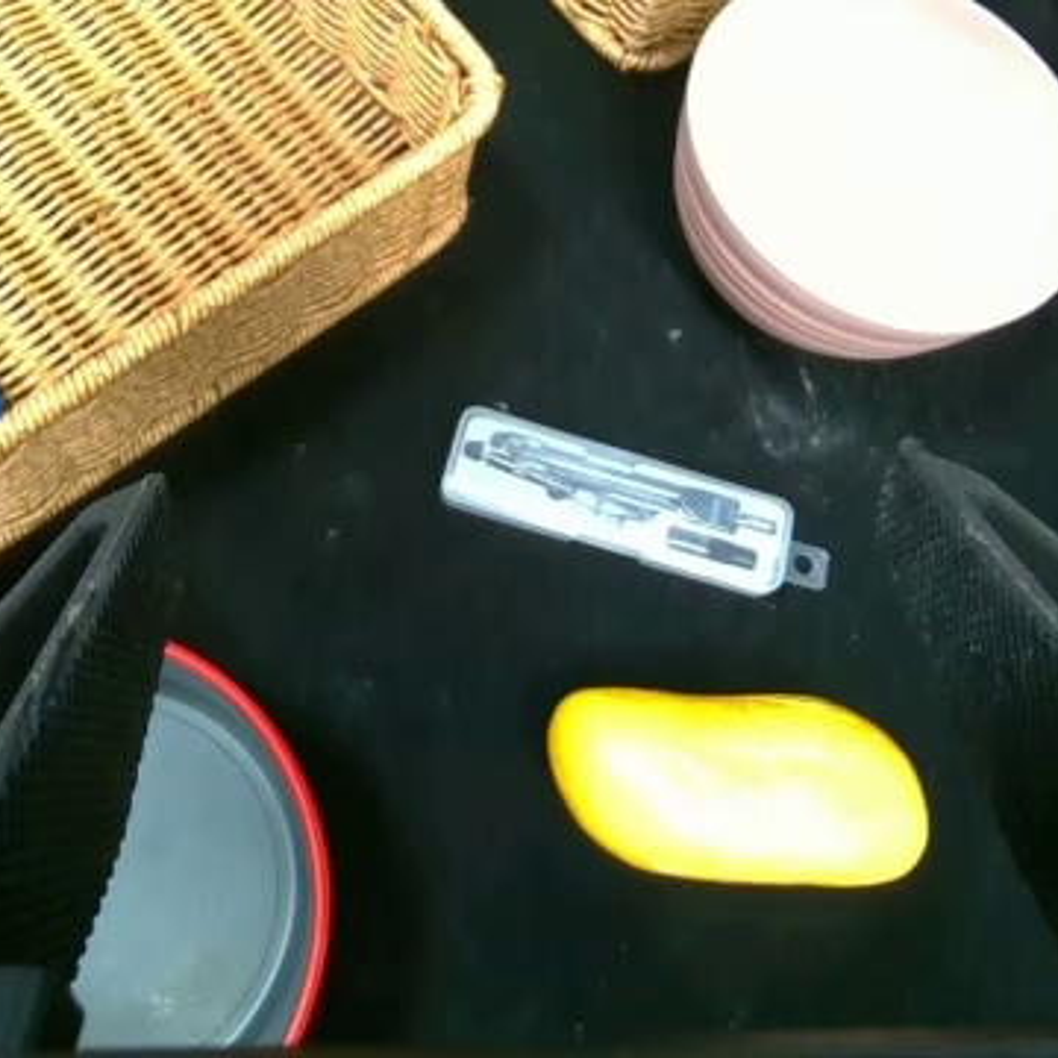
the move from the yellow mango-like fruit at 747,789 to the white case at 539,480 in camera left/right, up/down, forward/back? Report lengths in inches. 2.2 in to the left, 3.7 in up, 2.2 in forward.
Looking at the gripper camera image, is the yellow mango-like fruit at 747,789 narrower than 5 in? Yep.
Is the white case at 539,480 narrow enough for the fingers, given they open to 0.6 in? Nope.
